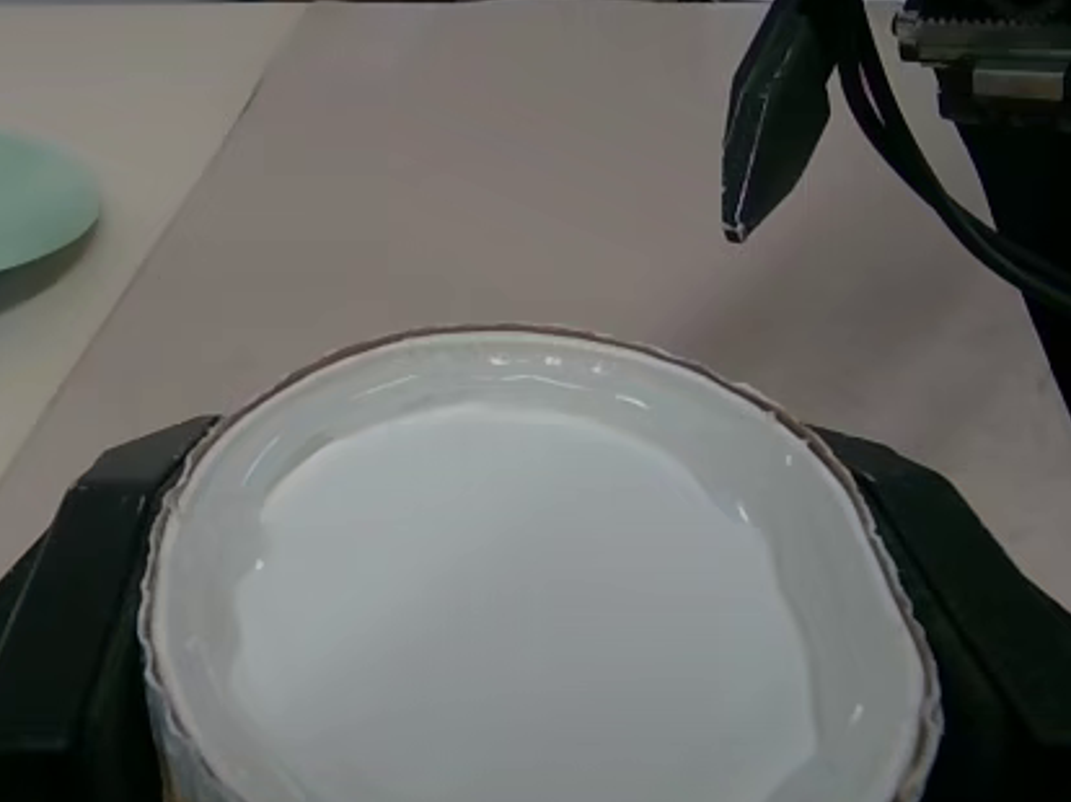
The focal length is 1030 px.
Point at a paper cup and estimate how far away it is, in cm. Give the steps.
Location: (539, 666)
Edge pixels: (145, 656), (931, 669)
Size in pixels = sqrt((931 - 145)**2 + (669 - 656)**2) = 786 px
True size ~ 4.7 cm
Distance = focal length * true size / size in pixels = 1030 * 4.7 / 786 = 6.2 cm
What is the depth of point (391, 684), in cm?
6.2
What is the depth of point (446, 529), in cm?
6.9
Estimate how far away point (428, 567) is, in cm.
6.7
